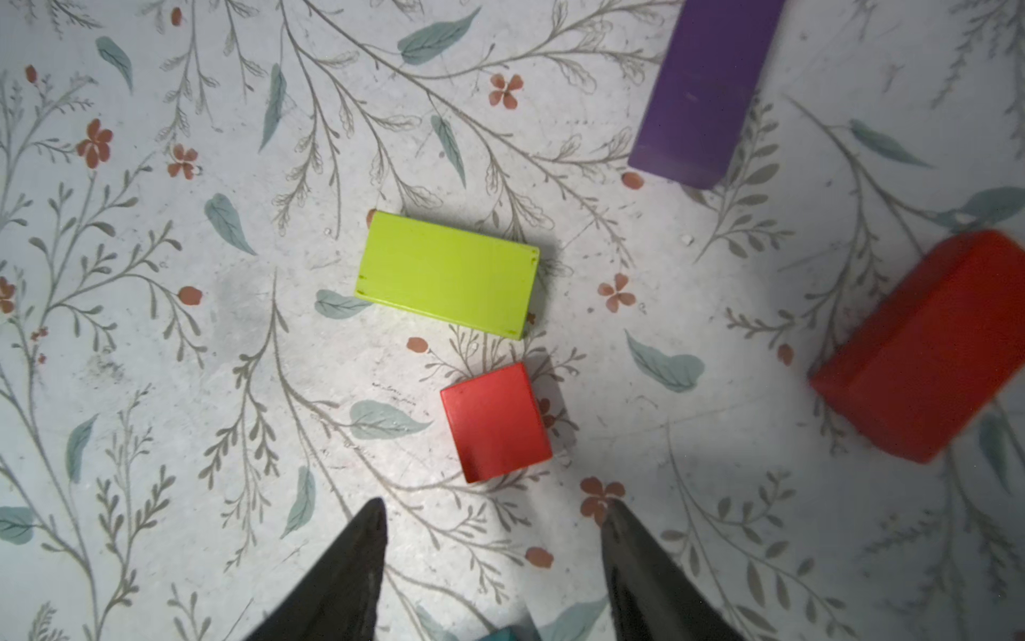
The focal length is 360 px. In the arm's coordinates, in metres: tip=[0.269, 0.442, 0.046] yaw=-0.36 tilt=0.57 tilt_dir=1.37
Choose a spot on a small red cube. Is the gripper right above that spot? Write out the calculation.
Small red cube: at (497, 422)
Going straight down, the gripper lands at: (508, 476)
Gap right in the picture ≈ -0.003 m
Gap up in the picture ≈ 0.020 m
Picture right, in the arm's axes = (cos(yaw), sin(yaw)) = (cos(-0.36), sin(-0.36)) = (0.936, -0.352)
Picture up, in the arm's axes = (-sin(yaw), cos(yaw)) = (0.352, 0.936)
Move = gap right × picture right + gap up × picture up = -0.003 × (0.936, -0.352) + 0.020 × (0.352, 0.936) = (0.004, 0.020) m
New position = tip + move = (0.269, 0.442) + (0.004, 0.020) = (0.273, 0.462) m
Distance to move = √(0.004² + 0.020²) = 0.02040 m
Lined up (within 0.02 m)? 0.02040 ≥ 0.02, so no
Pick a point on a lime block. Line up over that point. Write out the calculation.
Lime block: at (446, 274)
Going straight down, the gripper lands at: (508, 476)
Gap right in the picture ≈ -0.020 m
Gap up in the picture ≈ 0.065 m
Picture right, in the arm's axes = (cos(yaw), sin(yaw)) = (cos(-0.36), sin(-0.36)) = (0.936, -0.352)
Picture up, in the arm's axes = (-sin(yaw), cos(yaw)) = (0.352, 0.936)
Move = gap right × picture right + gap up × picture up = -0.020 × (0.936, -0.352) + 0.065 × (0.352, 0.936) = (0.004, 0.068) m
New position = tip + move = (0.269, 0.442) + (0.004, 0.068) = (0.273, 0.510) m
Distance to move = √(0.004² + 0.068²) = 0.068 m
Lined up already (within 0.02 m)? 0.068 ≥ 0.02, so no
